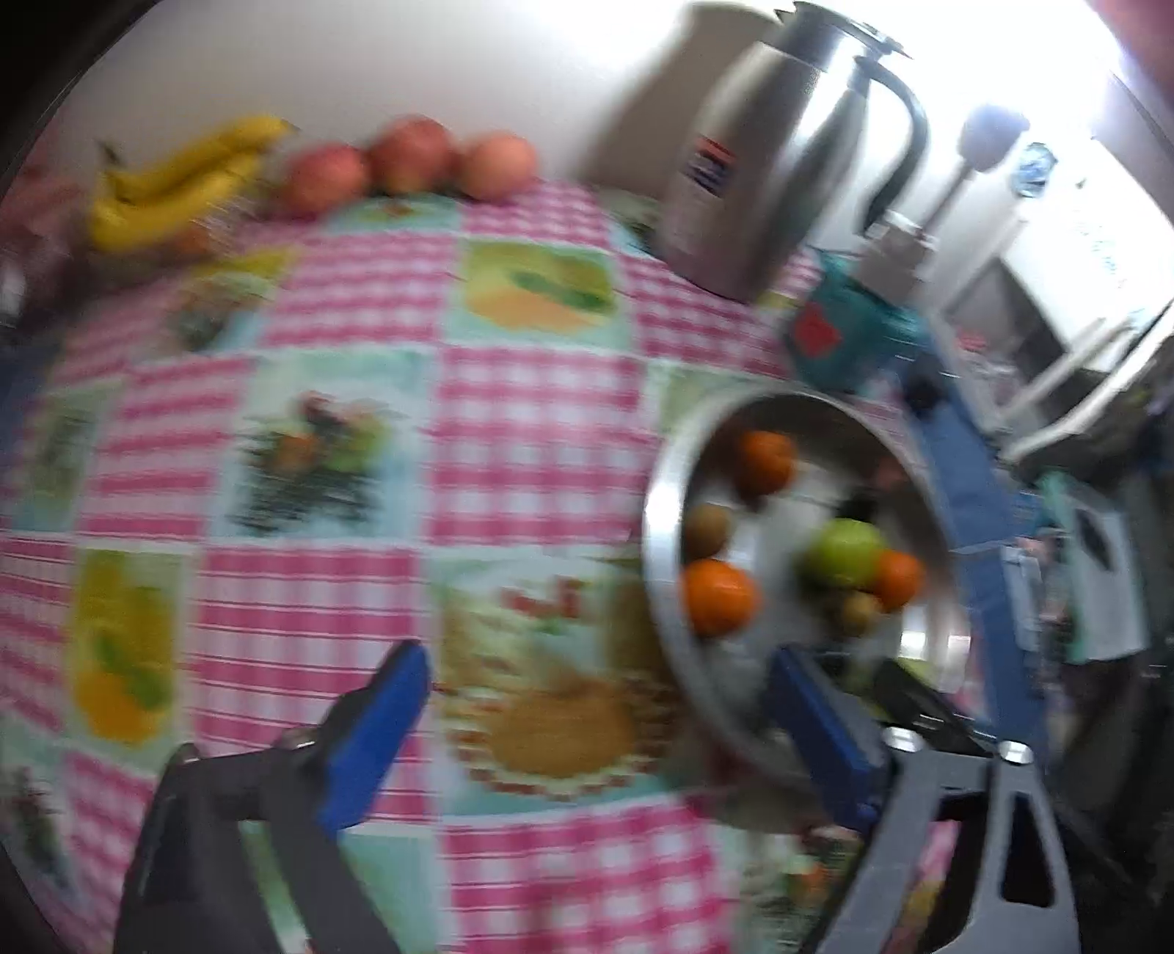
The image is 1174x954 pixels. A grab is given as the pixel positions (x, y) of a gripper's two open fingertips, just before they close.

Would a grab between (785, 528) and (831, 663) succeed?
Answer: No

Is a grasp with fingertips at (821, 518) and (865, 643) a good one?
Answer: Yes

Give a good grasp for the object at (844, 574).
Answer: [[829, 515], [872, 642]]

